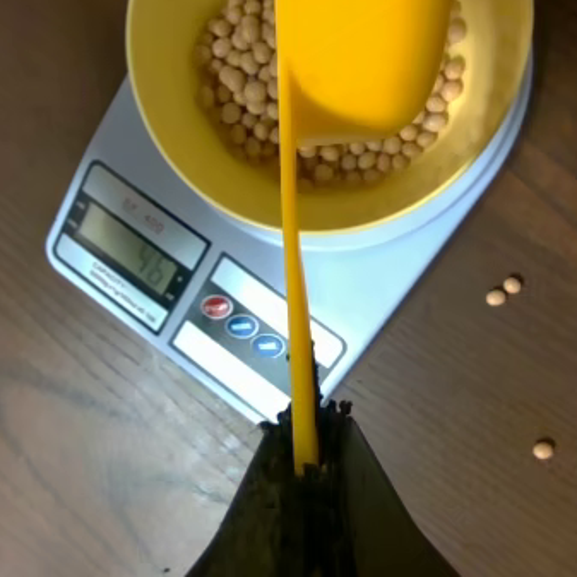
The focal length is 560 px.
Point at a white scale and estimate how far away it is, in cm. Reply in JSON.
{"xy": [182, 269], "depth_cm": 25.0}
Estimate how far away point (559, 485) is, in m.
0.244
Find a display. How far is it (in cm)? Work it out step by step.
Location: (101, 231)
Endpoints: (84, 217), (170, 280)
Span in pixels = √((170 − 84)² + (280 − 217)²) = 107 px
True span ≈ 5.1 cm
Depth = focal length × true span / span in pixels = 560 × 5.1 / 107 = 26.7 cm
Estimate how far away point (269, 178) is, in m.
0.194
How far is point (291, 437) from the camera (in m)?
0.086
